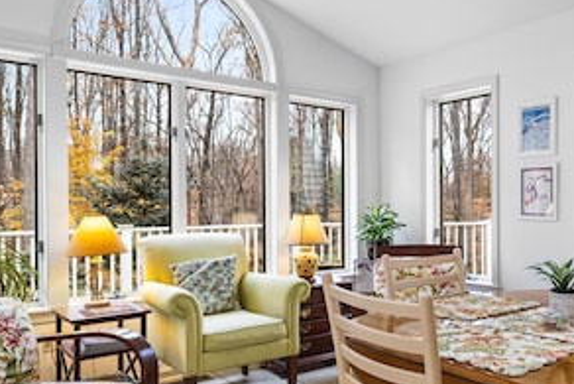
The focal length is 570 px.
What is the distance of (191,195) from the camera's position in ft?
15.1

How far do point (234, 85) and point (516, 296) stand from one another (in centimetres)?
297

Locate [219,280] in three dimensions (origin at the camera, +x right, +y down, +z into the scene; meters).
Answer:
(-0.42, 0.60, 3.92)

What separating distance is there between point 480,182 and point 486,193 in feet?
0.39

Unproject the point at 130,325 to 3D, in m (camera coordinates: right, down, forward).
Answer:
(-1.08, 0.98, 4.36)

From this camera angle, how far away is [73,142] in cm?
423

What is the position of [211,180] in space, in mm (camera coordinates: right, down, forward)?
(-552, -85, 4703)

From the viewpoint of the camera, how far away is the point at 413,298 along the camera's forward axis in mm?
2532

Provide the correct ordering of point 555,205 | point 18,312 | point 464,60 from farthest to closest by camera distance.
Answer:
point 464,60, point 555,205, point 18,312

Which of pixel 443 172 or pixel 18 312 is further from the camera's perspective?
pixel 443 172

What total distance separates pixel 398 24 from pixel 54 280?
9.97 ft

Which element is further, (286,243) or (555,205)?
(286,243)

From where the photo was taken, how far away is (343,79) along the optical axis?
507cm

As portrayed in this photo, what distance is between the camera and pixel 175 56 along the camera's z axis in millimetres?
4544

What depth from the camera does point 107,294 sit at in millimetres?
4392

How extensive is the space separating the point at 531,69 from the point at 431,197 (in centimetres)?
140

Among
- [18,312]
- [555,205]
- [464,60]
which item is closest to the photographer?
[18,312]

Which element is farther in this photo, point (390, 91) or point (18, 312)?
point (390, 91)

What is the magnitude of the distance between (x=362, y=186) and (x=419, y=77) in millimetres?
1088

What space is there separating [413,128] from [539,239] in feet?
5.19

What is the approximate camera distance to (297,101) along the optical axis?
4987mm

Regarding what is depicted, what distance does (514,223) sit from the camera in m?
3.90

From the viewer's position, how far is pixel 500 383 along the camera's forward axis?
1314 mm
